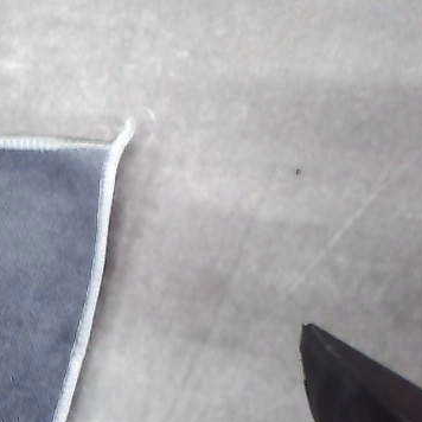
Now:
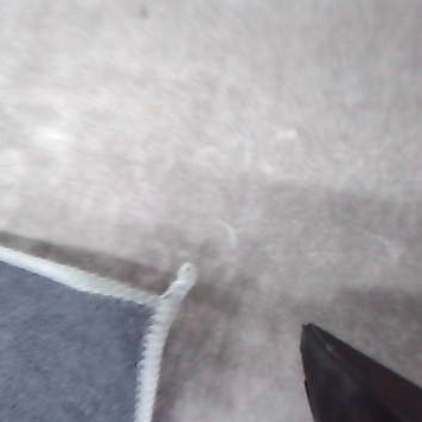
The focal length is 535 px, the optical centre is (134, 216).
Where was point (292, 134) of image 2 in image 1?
[186, 53]
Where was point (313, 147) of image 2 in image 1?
[199, 60]
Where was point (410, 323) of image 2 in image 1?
[255, 144]
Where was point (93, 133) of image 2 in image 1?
[45, 61]
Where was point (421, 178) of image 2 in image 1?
[258, 71]
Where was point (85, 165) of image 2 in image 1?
[41, 82]
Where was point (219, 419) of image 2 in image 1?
[150, 217]
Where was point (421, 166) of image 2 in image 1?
[258, 65]
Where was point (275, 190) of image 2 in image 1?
[177, 85]
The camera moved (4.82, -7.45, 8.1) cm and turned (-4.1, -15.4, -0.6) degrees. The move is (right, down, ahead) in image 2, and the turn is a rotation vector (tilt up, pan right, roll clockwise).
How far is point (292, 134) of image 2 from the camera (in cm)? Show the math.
Same point in image 1: (186, 53)
Lens distortion: small
With the camera's turn undone = (186, 53) rotated by (4.1, 15.4, 0.6) degrees = (345, -1)
Shift in y = -1 − 134 = -135 px
Pixels from centre = -1 − 216 = -217 px
Depth = (focal length × move down − pixels from centre × move ahead) ÷ shift = (535 × (-7.45) − (-217) × 8.1) ÷ (-135) = (-3985.75 − (-1757.7)) ÷ (-135) = -2228.05 ÷ (-135) = 16.5 cm
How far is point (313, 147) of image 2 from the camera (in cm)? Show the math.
Same point in image 1: (199, 60)
Lens distortion: small
With the camera's turn undone = (199, 60) rotated by (4.1, 15.4, 0.6) degrees = (360, 5)
Shift in y = 5 − 147 = -142 px
Pixels from centre = 5 − 216 = -211 px
Depth = (focal length × move down − pixels from centre × move ahead) ÷ shift = (535 × (-7.45) − (-211) × 8.1) ÷ (-142) = (-3985.75 − (-1709.1)) ÷ (-142) = -2276.65 ÷ (-142) = 16.0 cm
